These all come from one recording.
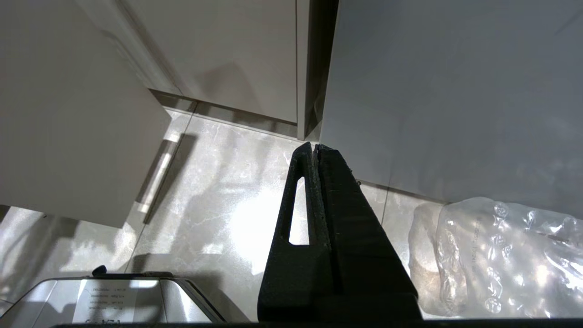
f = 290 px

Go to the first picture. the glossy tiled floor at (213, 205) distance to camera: 81.9 cm
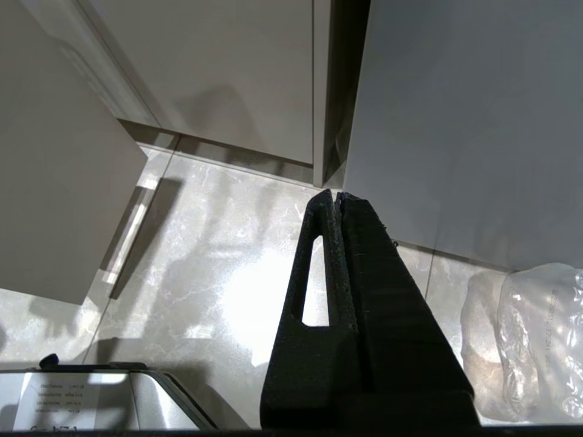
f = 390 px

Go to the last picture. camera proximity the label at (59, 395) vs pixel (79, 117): the label at (59, 395)
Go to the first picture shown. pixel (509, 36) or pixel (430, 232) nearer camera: pixel (509, 36)
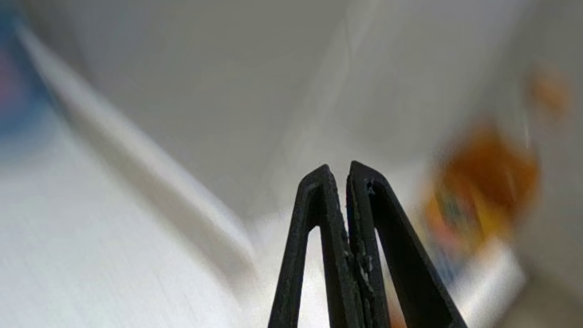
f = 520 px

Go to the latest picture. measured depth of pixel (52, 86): 55.8 cm
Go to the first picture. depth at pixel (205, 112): 89.3 cm
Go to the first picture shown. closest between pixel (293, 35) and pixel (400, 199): pixel (293, 35)
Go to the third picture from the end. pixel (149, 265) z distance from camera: 78.2 cm
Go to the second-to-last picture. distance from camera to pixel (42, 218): 60.4 cm
